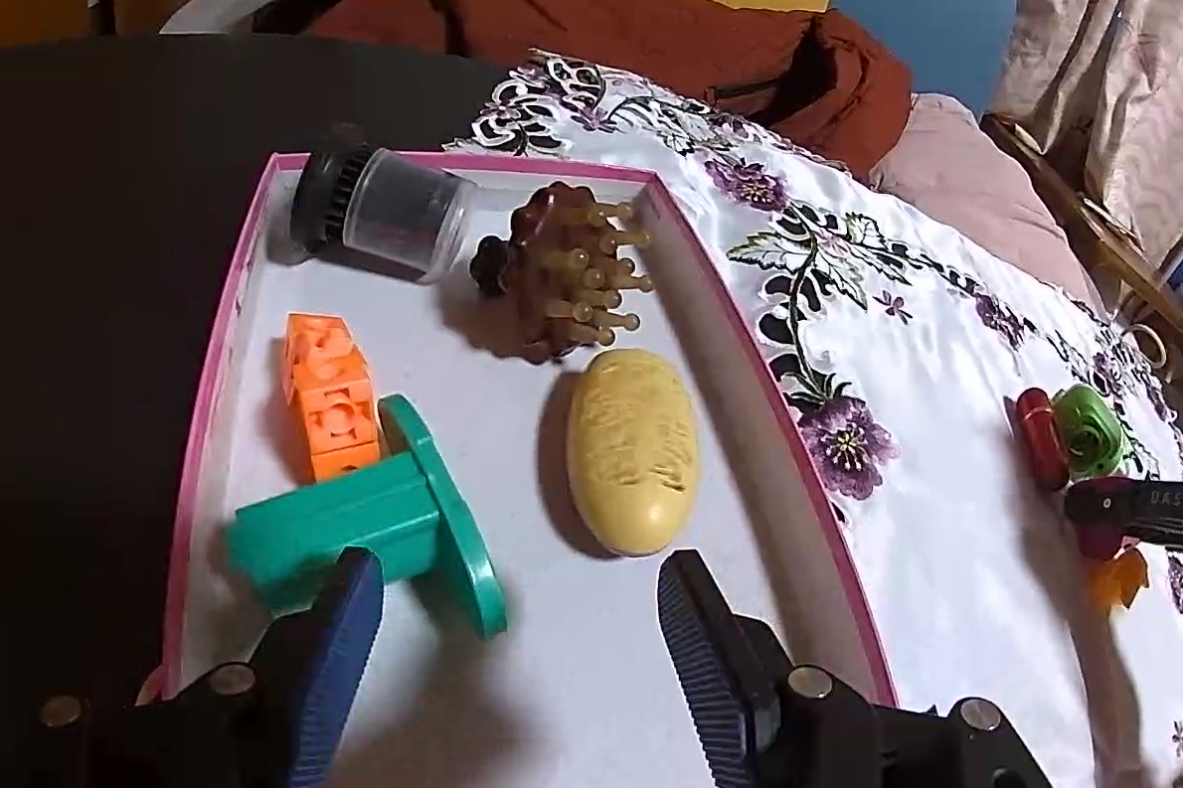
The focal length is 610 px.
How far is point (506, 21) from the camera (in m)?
0.60
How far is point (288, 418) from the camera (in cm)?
19.7
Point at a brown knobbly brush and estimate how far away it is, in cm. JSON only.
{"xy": [559, 267], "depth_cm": 20.6}
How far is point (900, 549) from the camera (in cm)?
21.0
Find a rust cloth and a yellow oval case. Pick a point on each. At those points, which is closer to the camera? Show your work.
Rust cloth: at (807, 75), depth ≈ 62.4 cm
Yellow oval case: at (630, 419), depth ≈ 18.9 cm
Compare the depths: 18.9 < 62.4
Closer: yellow oval case
